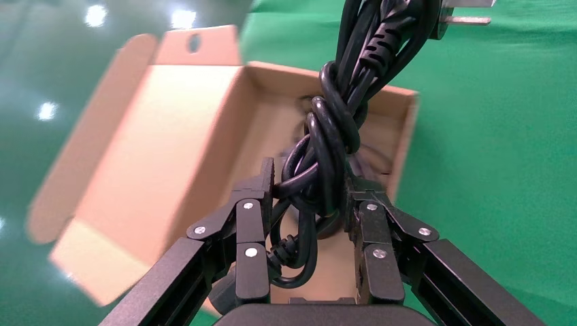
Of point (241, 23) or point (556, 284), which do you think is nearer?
point (556, 284)

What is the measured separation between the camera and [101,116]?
405 millimetres

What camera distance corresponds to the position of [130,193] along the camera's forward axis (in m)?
0.33

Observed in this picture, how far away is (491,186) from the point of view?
0.888 ft

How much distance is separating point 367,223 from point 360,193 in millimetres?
23

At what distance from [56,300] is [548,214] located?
0.52 m

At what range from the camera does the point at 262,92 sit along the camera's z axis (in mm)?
355

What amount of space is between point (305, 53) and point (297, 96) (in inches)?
2.33

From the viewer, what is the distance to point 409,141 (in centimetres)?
30.0

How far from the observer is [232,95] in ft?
1.06

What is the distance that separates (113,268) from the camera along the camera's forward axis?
338 mm

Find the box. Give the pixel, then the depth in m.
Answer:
[170, 136], 0.338 m

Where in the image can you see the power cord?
(333, 130)

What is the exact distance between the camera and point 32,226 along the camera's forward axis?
387mm

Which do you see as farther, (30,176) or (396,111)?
(30,176)

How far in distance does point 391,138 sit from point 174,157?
23.4cm

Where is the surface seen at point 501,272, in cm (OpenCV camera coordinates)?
(18.1, 9.1, 25.1)

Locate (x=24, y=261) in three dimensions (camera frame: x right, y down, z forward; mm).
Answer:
(-338, 122, 375)
